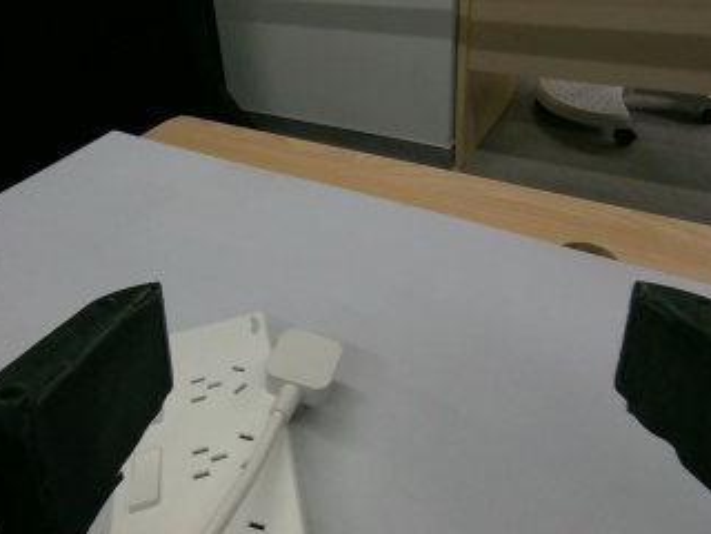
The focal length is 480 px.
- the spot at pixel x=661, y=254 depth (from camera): 37.2 cm.
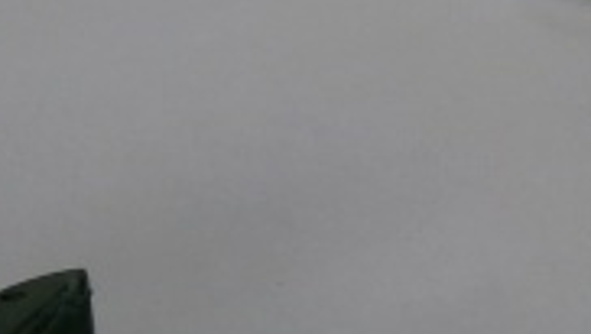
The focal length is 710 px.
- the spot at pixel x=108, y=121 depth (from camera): 20.6 cm.
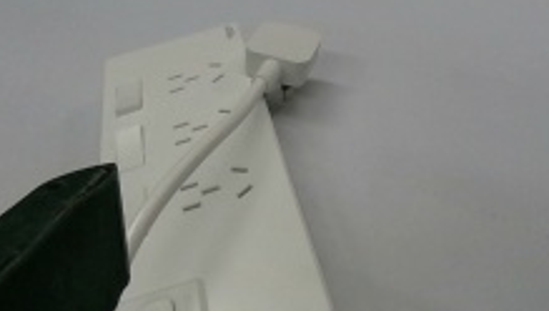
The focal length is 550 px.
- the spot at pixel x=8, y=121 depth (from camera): 35.8 cm.
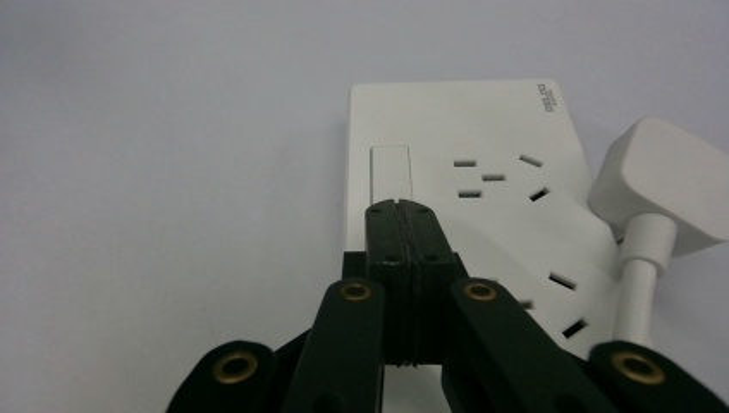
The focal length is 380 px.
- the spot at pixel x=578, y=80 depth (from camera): 18.4 cm.
